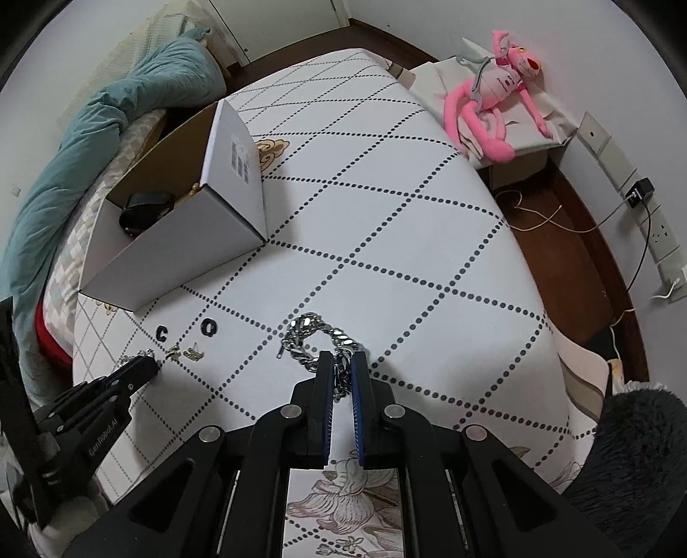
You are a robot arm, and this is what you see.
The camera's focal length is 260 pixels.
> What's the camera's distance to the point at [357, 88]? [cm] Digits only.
22.0
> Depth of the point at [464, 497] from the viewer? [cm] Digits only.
4.6
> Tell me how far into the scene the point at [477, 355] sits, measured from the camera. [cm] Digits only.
12.4
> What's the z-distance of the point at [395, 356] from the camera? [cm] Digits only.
13.6
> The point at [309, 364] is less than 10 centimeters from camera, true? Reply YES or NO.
NO
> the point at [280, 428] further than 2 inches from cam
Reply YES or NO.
YES
